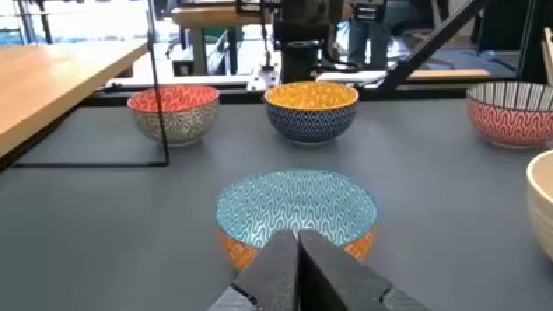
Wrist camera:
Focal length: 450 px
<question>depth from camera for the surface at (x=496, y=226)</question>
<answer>0.415 m</answer>
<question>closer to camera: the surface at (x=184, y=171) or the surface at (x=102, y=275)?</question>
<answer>The surface at (x=102, y=275)</answer>
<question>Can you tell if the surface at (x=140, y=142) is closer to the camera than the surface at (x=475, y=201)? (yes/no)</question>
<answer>No</answer>
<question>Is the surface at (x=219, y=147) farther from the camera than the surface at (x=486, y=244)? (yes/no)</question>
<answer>Yes</answer>
